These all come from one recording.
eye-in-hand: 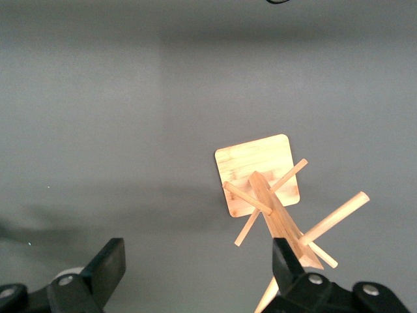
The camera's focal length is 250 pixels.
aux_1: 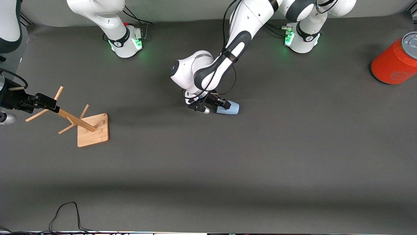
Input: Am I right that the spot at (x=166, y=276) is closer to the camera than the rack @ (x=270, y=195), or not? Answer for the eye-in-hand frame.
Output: no
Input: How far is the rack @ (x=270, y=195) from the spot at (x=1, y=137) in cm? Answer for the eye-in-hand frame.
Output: 60.4cm
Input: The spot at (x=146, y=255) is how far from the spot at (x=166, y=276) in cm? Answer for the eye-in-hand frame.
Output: 7.4cm
